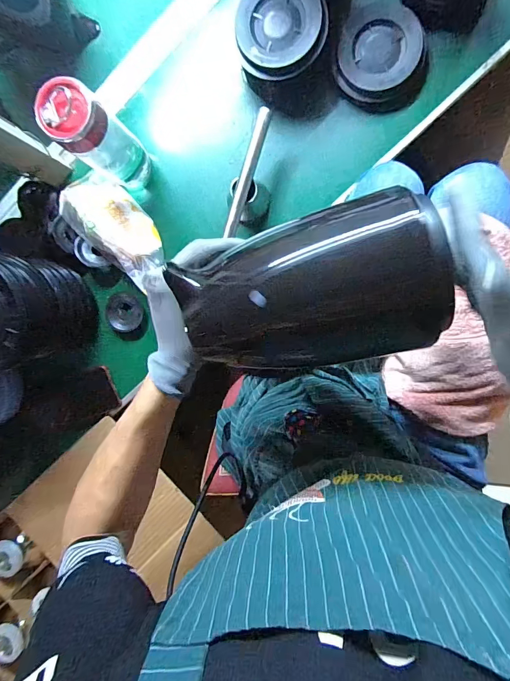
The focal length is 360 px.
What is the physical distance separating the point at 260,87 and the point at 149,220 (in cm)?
24.4

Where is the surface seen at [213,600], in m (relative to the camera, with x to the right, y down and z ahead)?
(-0.026, 0.166, 0.231)

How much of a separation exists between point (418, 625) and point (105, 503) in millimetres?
275

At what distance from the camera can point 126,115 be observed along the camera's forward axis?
0.557 m

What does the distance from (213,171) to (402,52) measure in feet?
0.974

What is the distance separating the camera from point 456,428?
462mm

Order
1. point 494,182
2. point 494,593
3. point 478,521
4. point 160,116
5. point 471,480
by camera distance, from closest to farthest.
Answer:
1. point 494,593
2. point 478,521
3. point 494,182
4. point 471,480
5. point 160,116

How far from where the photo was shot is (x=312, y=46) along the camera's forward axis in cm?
46.0

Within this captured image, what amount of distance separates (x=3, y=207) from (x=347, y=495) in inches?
26.08

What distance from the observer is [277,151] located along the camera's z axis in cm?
52.5

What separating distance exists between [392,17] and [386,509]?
60.7cm

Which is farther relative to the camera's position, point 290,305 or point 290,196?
point 290,196

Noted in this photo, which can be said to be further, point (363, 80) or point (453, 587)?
point (363, 80)

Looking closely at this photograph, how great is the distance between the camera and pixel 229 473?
0.619m

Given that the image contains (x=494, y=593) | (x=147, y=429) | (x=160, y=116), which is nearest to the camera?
(x=494, y=593)

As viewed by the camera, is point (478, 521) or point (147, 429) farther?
point (147, 429)

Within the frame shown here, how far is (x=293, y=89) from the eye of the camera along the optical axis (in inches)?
19.93

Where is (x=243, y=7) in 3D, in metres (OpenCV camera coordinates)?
(-0.015, -0.427, 0.465)

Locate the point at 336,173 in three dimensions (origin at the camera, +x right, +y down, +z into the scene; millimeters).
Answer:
(119, -246, 534)

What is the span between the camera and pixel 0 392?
57.9cm

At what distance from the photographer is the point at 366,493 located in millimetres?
326

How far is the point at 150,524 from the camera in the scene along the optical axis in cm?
58.7

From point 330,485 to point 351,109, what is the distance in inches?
19.69
